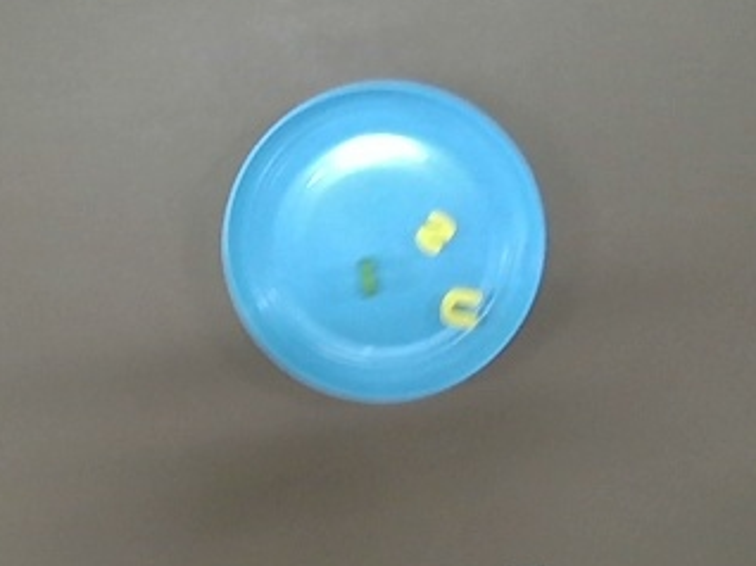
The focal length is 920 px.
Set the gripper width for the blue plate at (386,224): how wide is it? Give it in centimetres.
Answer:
20.0 centimetres.
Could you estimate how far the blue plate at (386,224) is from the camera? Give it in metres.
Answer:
0.588 metres.
